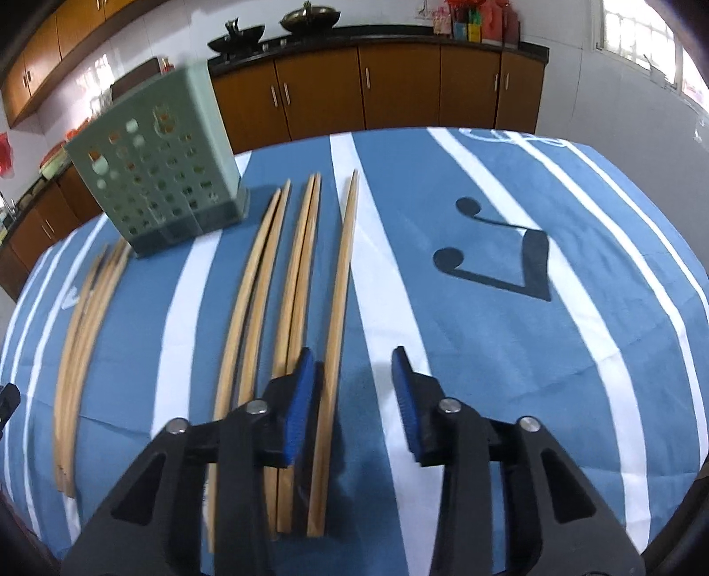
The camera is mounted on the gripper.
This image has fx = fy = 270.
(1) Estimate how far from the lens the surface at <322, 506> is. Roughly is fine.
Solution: Its depth is about 9 cm.
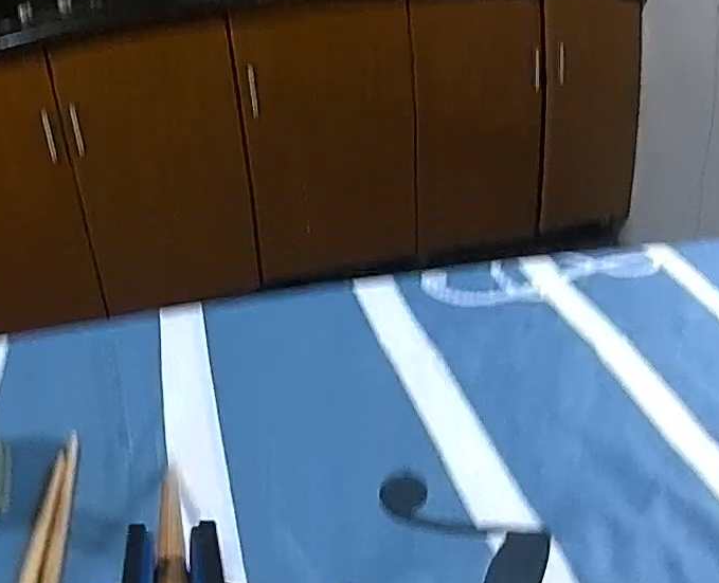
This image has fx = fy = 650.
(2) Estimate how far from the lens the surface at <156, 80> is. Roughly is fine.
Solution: Its depth is about 127 cm.
